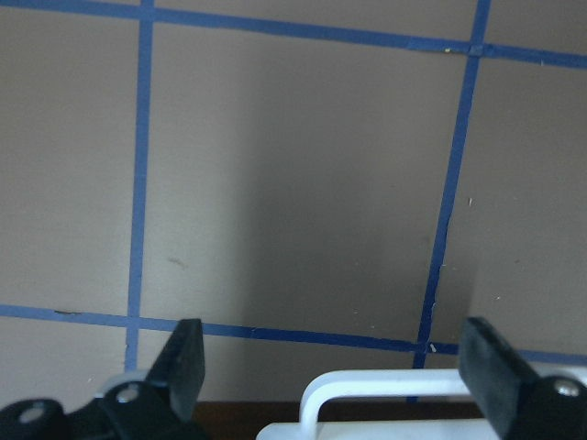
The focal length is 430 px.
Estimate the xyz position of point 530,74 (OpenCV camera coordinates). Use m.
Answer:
(0.175, -0.110, 0.325)

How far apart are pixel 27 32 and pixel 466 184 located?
0.35 meters

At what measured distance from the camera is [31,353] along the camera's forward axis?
354mm

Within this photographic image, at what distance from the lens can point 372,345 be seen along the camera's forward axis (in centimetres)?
35.9

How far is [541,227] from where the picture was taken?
345mm

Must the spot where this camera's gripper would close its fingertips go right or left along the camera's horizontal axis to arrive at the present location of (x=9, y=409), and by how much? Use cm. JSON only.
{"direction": "left", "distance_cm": 7.5}

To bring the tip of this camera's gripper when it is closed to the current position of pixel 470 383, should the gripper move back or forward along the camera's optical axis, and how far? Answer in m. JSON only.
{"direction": "back", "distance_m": 0.027}

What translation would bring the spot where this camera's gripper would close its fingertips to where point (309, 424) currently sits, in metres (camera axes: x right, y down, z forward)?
(-0.007, 0.060, 0.046)

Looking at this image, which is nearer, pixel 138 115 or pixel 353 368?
pixel 138 115

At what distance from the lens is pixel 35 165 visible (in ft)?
1.08

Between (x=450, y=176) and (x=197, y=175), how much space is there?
198 millimetres

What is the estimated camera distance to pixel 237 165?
0.33m

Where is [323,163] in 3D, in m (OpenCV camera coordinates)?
(0.017, -0.043, 0.333)

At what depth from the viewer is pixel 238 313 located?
352 mm

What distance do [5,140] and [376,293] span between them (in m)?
0.31

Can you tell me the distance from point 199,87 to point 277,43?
0.219 ft

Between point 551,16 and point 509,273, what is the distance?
199mm

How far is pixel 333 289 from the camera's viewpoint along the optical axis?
350 mm

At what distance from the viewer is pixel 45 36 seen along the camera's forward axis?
31.4 centimetres

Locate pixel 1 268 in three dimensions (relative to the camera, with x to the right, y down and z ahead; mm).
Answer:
(-240, 39, 342)

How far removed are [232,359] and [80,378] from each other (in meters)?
0.13

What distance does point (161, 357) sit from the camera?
118 millimetres

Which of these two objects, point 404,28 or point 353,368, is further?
point 353,368

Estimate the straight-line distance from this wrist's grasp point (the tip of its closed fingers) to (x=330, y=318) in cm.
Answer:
20.0
